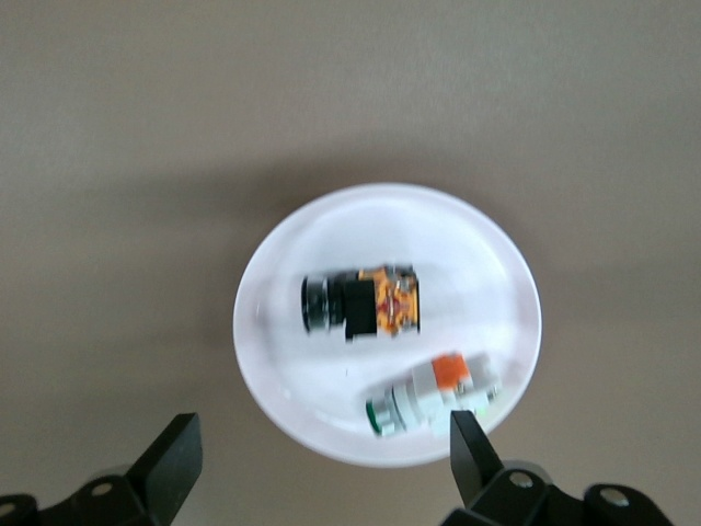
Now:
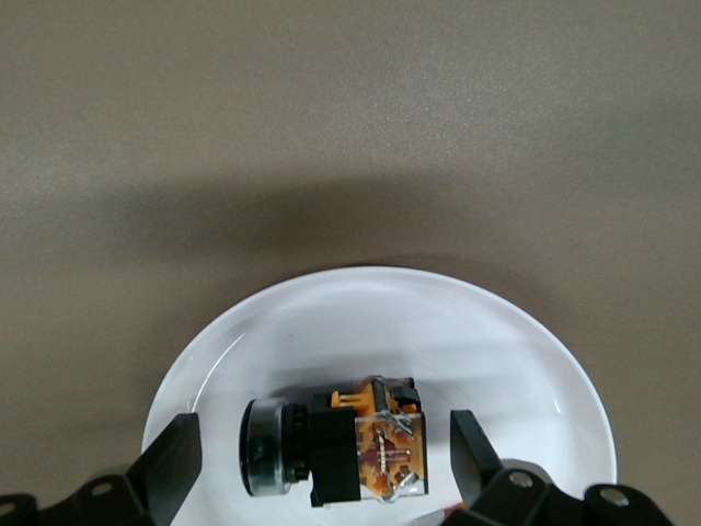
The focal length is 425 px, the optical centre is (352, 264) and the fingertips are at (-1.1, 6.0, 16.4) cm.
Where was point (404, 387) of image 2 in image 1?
[406, 269]
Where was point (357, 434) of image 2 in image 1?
[376, 293]
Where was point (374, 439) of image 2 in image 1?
[386, 296]
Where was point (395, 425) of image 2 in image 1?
[400, 286]
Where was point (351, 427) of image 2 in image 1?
[371, 289]
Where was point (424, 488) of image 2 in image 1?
[417, 327]
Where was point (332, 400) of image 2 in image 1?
[359, 275]
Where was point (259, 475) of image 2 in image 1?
[314, 318]
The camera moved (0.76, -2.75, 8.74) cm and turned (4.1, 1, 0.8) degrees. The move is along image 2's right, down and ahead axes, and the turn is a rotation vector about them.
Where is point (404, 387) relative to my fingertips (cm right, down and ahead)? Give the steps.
Same point in image 1: (406, 269)
Lens distortion: small
With the camera's turn undone = (406, 269) rotated by (-4.1, -1, -0.8) degrees = (399, 299)
Shift in y = 299 - 387 = -88 px
Pixels from centre = 299 - 264 = 35 px
Depth = (focal length * move down - pixels from centre * move ahead) / shift = (425 * (-2.75) - 35 * 8.74) / (-88) = (-1168.75 - 305.9) / (-88) = -1474.65 / (-88) = 16.8 cm
Right of the camera = (x - centre x) * depth / focal length = (404 - 352) * 16.8 / 425 = 2.1 cm
Down from the camera = (y - centre y) * depth / focal length = (387 - 264) * 16.8 / 425 = 4.9 cm
From the fingertips = (right, down, depth) - fingertips = (2.1, 4.9, 16.8) - (-1.1, 6.0, 16.4) = (3.2, -1.1, 0.4) cm
Would closing now pinch that exact spot? maybe
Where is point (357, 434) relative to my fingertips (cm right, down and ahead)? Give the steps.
Same point in image 1: (376, 293)
Lens distortion: small
With the camera's turn undone = (376, 293) rotated by (-4.1, -1, -0.8) degrees = (369, 323)
Shift in y = 323 - 434 = -111 px
Pixels from centre = 323 - 264 = 59 px
Depth = (focal length * move down - pixels from centre * move ahead) / shift = (425 * (-2.75) - 59 * 8.74) / (-111) = (-1168.75 - 515.66) / (-111) = -1684.41 / (-111) = 15.2 cm
Right of the camera = (x - centre x) * depth / focal length = (357 - 352) * 15.2 / 425 = 0.2 cm
Down from the camera = (y - centre y) * depth / focal length = (434 - 264) * 15.2 / 425 = 6.1 cm
From the fingertips = (right, down, depth) - fingertips = (0.2, 6.1, 15.2) - (-1.1, 6.0, 16.4) = (1.3, 0.1, -1.2) cm
Would closing now pinch that exact spot? yes
